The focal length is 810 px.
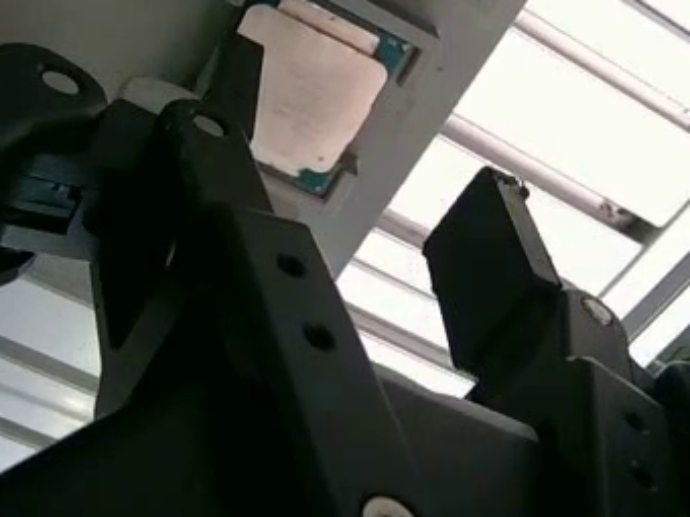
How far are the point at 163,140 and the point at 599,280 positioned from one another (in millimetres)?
209

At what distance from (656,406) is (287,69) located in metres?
0.142

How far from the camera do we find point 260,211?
4.01 inches

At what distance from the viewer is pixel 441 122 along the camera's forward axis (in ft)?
0.794

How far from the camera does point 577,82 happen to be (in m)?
0.242

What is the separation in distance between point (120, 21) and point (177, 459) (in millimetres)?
177

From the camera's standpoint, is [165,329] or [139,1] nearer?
[165,329]

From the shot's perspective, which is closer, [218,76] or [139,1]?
[218,76]

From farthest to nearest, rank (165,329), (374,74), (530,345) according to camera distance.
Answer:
(374,74), (530,345), (165,329)

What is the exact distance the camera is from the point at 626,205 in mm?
268

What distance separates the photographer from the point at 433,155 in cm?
25.4

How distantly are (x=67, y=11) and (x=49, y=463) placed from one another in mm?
183

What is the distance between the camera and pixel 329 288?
0.090m

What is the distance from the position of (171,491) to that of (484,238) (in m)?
0.092

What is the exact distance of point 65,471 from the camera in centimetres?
6.7

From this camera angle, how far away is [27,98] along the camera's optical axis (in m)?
0.101

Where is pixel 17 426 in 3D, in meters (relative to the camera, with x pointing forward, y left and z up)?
(0.323, 0.131, -0.067)

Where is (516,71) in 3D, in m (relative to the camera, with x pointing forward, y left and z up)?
(0.239, -0.051, 0.056)

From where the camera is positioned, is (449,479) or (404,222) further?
(404,222)

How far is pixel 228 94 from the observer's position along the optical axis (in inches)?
5.15

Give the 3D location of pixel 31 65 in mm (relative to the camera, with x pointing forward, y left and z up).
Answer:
(107, 43, 26)

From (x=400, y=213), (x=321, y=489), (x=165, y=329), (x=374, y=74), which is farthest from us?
(x=400, y=213)

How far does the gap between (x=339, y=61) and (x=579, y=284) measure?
0.126 m
